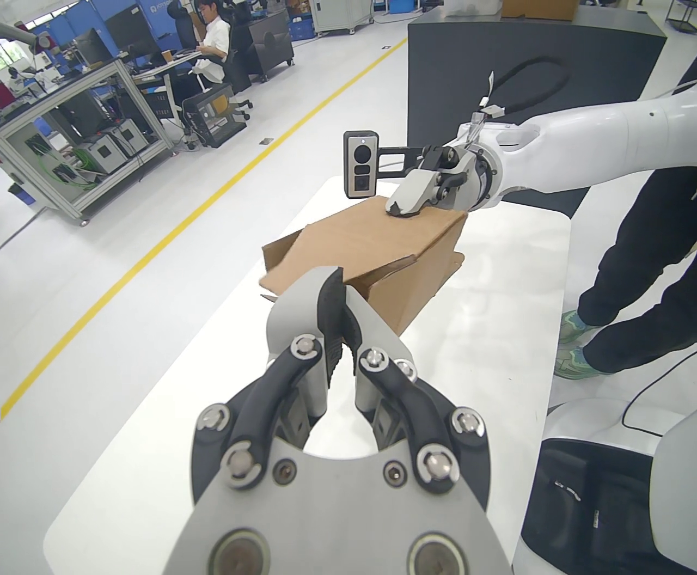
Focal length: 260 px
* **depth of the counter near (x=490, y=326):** 0.42 m
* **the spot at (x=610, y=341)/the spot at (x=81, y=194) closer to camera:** the spot at (x=610, y=341)
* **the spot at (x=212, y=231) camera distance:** 1.81 m
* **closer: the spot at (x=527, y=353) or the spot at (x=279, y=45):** the spot at (x=527, y=353)
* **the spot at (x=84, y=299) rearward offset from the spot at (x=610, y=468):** 1.09 m
